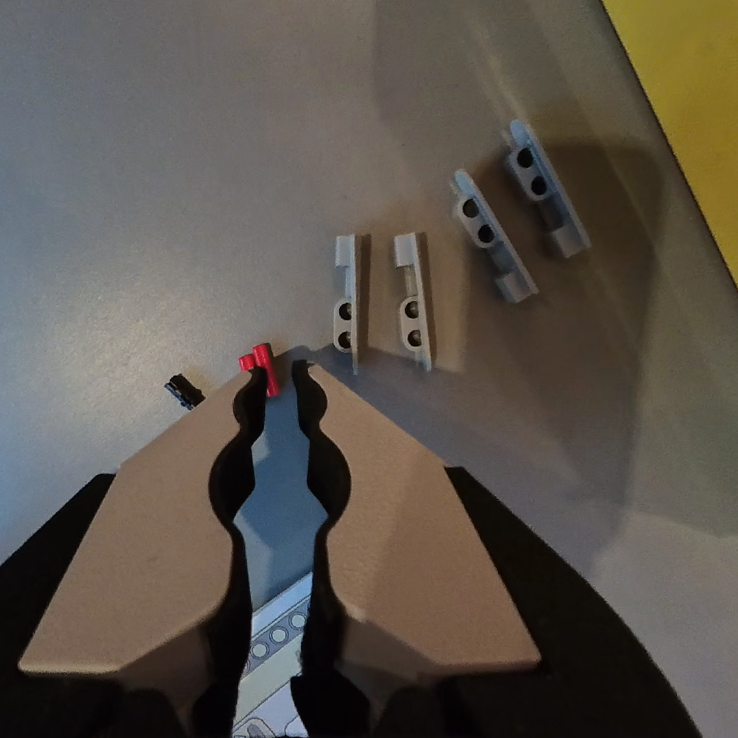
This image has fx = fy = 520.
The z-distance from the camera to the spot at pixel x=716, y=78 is 13.4 cm.
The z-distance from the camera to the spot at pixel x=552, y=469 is 17.1 cm.
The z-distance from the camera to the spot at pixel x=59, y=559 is 6.9 cm.
